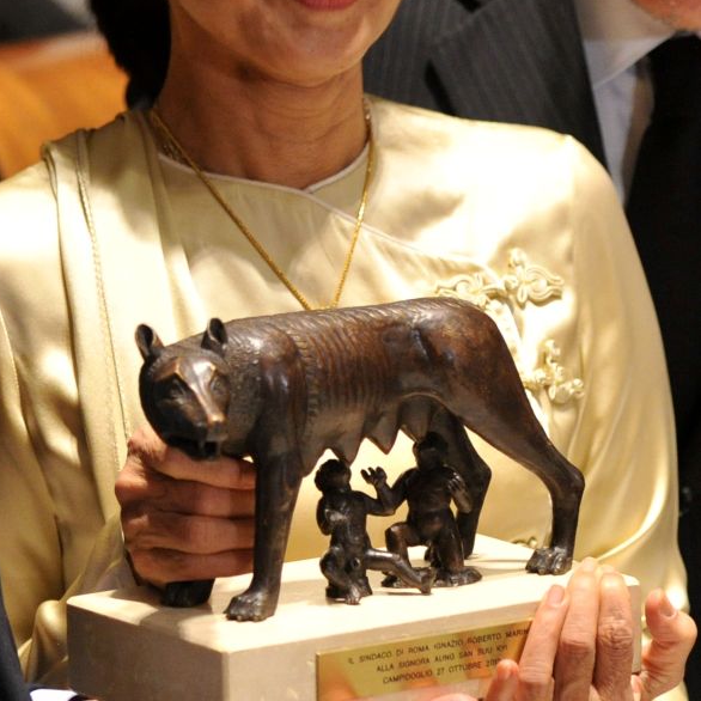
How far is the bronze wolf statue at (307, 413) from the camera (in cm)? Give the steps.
Endpoints: (169, 446), (558, 449)
Real size ≈ 17.6 cm
Size in pixels = sqrt((558 - 169)^2 + (449 - 446)^2) = 389 px
Focal length ≈ 4180 px
Distance from the camera = focal length * real size / size in pixels = 4180 * 17.6 / 389 = 189.1 cm
